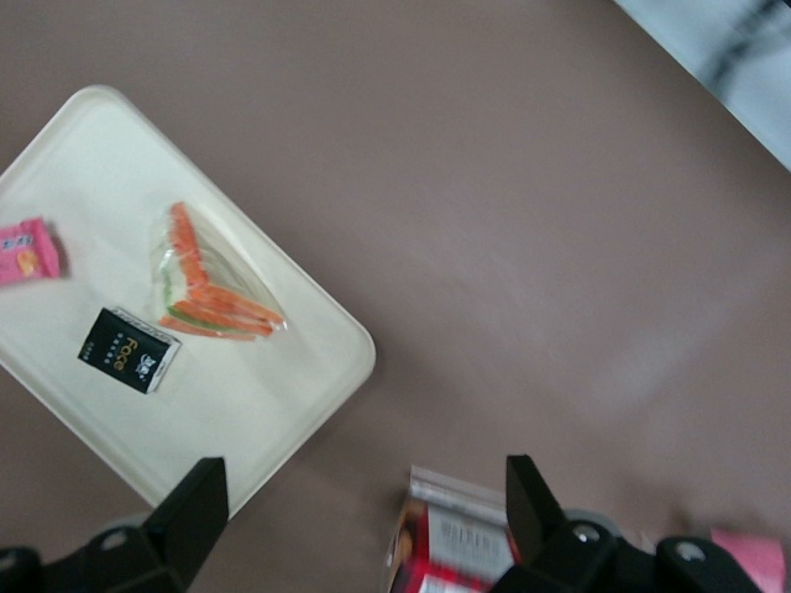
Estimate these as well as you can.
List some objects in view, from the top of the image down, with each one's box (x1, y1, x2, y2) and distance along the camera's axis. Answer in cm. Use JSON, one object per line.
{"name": "white tray", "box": [0, 86, 374, 514], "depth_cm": 45.0}
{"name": "plastic wrapped sandwich", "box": [153, 203, 286, 341], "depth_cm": 35.3}
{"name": "pink snack packet", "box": [0, 217, 59, 285], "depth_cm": 42.0}
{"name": "black card box", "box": [79, 308, 180, 393], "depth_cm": 42.7}
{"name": "pink object", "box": [712, 530, 786, 593], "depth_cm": 40.0}

